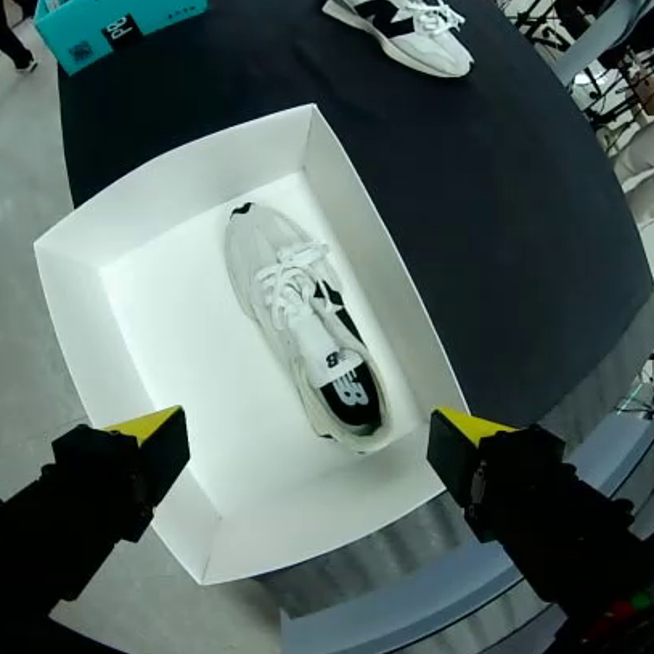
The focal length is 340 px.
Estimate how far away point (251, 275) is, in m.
0.337
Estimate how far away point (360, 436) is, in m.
0.290
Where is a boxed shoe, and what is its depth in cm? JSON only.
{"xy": [306, 323], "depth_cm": 31.3}
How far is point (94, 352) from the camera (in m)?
0.289
